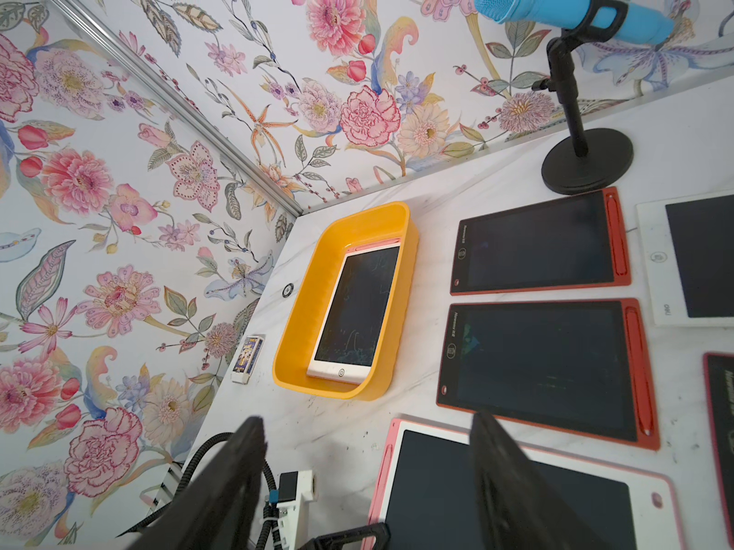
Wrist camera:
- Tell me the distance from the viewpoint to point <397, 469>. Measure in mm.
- 420 mm.
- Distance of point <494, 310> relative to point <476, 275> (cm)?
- 6.6 cm.
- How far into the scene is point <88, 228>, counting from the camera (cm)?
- 65.7 cm.
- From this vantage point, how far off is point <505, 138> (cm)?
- 61.9 cm.
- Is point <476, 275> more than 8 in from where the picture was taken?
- Yep.
